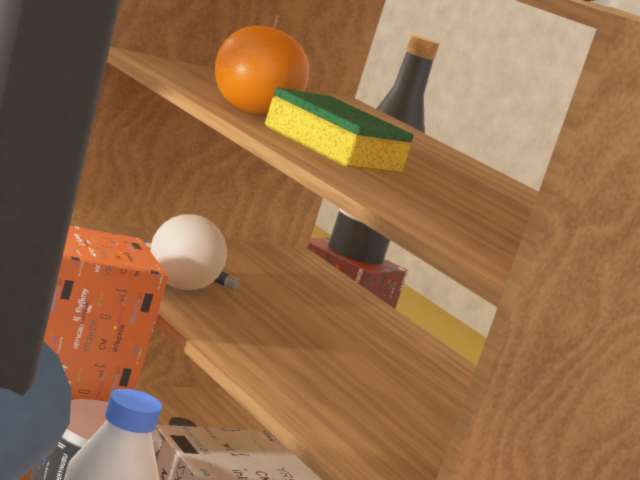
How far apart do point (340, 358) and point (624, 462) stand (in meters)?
0.258

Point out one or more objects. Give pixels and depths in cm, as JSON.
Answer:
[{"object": "sponge", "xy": [339, 130], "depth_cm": 87.5}]

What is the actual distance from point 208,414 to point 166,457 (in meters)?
0.233

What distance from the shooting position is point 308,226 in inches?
48.59

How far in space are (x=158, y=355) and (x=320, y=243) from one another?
0.854 ft

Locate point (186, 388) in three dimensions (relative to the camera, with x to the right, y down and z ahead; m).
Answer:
(-0.121, 0.135, 1.223)

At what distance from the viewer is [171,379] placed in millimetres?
1213

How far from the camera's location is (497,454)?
0.706 meters

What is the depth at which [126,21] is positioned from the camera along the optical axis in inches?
41.69

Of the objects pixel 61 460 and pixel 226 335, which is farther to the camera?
pixel 226 335

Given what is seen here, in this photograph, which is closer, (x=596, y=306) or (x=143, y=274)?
(x=596, y=306)

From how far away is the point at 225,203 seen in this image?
1.174 meters

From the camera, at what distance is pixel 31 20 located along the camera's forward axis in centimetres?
62.2

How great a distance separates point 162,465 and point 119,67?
30.2cm

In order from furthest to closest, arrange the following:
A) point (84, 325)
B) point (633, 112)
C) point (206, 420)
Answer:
1. point (206, 420)
2. point (84, 325)
3. point (633, 112)

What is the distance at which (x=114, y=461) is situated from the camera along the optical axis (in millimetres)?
758

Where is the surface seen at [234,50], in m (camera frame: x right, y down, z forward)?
(-0.059, -0.131, 0.931)

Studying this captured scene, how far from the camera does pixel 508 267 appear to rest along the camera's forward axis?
733 mm
